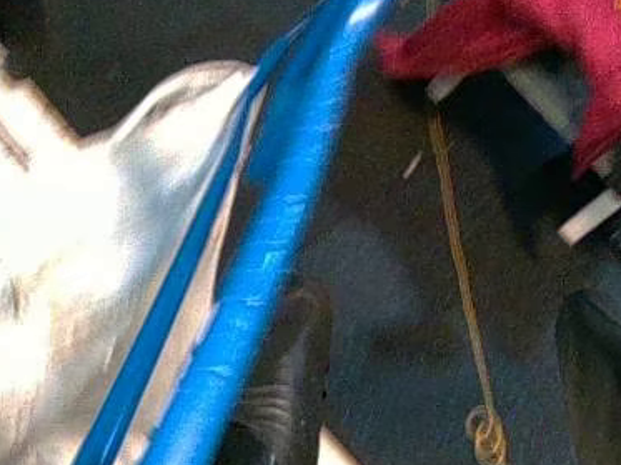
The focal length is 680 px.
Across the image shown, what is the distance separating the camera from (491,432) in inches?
44.08

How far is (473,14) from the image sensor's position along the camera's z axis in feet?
4.049

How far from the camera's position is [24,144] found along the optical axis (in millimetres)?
1052

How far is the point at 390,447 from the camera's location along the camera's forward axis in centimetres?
103.2

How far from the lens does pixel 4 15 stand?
0.660 m

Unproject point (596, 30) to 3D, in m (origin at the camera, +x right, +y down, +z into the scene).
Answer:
(0.498, -0.352, 1.122)

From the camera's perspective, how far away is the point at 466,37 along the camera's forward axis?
4.108 feet

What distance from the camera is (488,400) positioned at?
3.771 feet

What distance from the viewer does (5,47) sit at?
0.682m

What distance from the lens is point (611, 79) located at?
3.599 feet
